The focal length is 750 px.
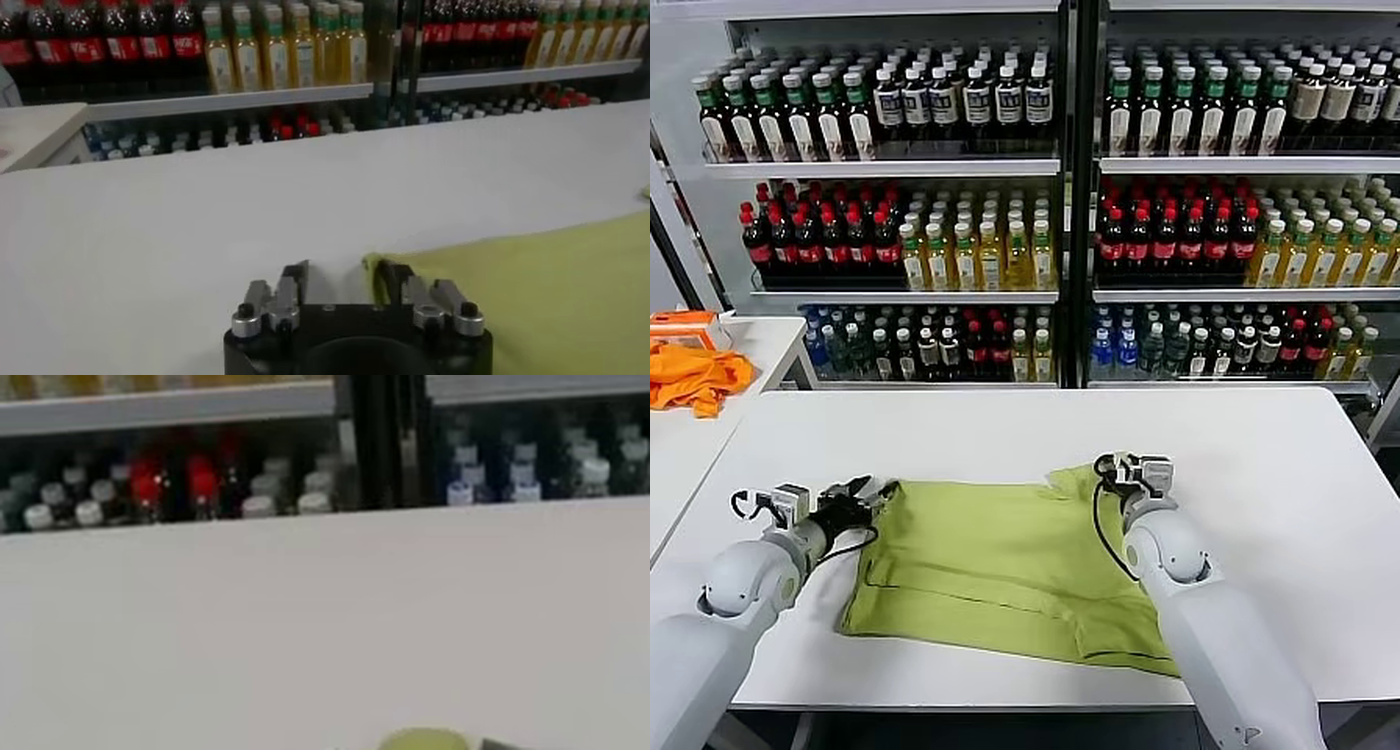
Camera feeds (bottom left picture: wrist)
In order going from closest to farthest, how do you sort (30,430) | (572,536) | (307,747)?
(307,747)
(572,536)
(30,430)

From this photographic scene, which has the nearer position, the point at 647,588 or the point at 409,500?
the point at 647,588

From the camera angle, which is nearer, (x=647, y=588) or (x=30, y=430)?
(x=647, y=588)

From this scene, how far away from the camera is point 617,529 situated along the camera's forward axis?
13.39 inches

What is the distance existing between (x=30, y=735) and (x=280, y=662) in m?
0.090

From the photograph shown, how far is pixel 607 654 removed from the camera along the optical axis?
26.4cm

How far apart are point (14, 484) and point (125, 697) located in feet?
3.002

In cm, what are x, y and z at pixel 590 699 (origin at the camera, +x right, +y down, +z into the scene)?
(9.0, 4.6, 24.4)

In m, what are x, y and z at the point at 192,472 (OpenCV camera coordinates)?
(-0.165, -0.112, 0.988)

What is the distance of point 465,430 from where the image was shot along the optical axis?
1.065 meters

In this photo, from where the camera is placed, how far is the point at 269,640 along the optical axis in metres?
0.299

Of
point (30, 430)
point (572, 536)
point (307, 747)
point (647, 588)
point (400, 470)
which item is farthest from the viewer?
point (30, 430)

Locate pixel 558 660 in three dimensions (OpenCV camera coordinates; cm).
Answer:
(8.5, 3.6, 26.4)

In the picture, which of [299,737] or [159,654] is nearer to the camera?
[299,737]

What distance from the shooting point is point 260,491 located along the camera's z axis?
996 millimetres

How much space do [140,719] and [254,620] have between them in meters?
0.065

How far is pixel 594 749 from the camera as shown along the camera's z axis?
0.224 m

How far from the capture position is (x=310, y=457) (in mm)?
1077

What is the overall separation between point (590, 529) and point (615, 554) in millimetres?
25

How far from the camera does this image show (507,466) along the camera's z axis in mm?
995

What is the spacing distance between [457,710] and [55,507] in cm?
88.9

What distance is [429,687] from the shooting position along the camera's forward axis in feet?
0.856

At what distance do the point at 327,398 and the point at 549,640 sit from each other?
630 millimetres
